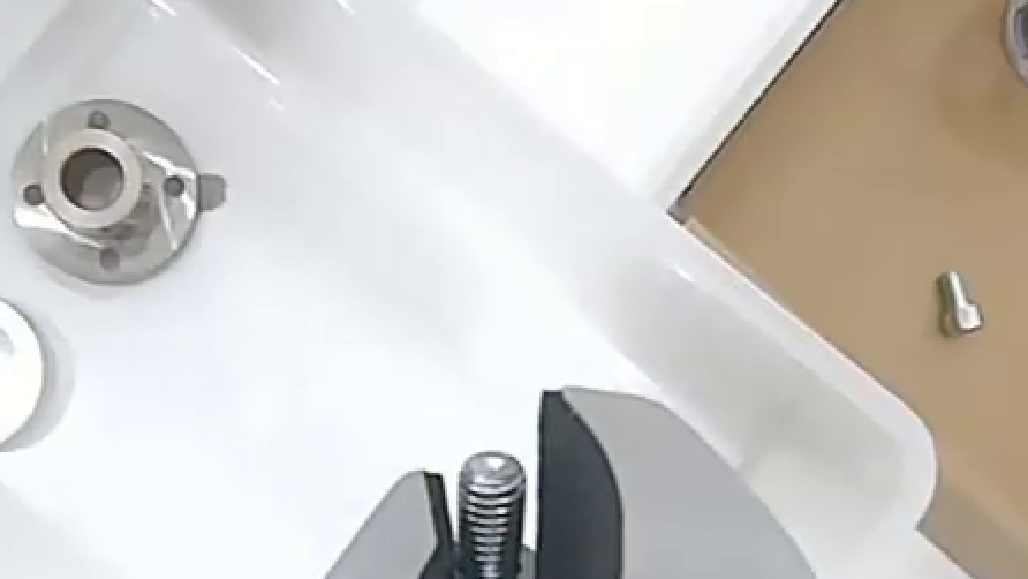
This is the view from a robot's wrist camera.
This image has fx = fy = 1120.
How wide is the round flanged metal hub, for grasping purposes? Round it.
6 cm
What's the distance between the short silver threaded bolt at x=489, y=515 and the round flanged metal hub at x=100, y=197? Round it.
27 cm
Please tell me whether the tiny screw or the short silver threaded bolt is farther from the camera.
the tiny screw
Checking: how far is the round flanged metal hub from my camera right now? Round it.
34 cm
